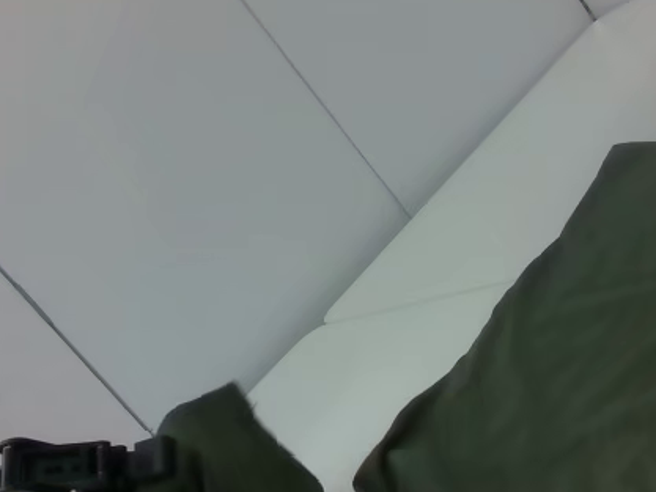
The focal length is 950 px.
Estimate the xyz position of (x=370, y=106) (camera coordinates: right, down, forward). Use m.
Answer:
(0.048, -0.159, 1.092)

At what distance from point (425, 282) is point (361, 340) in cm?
7.8

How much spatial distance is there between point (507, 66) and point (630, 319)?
0.701 metres

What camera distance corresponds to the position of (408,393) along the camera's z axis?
0.675 metres

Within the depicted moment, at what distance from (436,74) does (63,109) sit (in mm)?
446

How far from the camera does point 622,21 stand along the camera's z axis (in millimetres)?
1149

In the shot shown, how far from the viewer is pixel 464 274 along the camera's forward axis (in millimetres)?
803

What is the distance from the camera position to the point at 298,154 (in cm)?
103.9

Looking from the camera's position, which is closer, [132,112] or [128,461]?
[128,461]

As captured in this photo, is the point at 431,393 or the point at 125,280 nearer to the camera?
the point at 431,393

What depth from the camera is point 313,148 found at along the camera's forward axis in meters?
1.050

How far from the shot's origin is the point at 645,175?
69.2 centimetres

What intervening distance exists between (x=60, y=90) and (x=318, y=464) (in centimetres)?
46.6

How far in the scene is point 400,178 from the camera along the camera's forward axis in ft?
3.607

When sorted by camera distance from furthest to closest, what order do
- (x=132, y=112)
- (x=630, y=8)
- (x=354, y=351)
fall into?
(x=630, y=8) > (x=132, y=112) > (x=354, y=351)

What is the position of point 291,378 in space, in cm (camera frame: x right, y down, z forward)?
(-3.4, 12.4, 88.7)

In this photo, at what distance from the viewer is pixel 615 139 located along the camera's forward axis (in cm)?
82.7
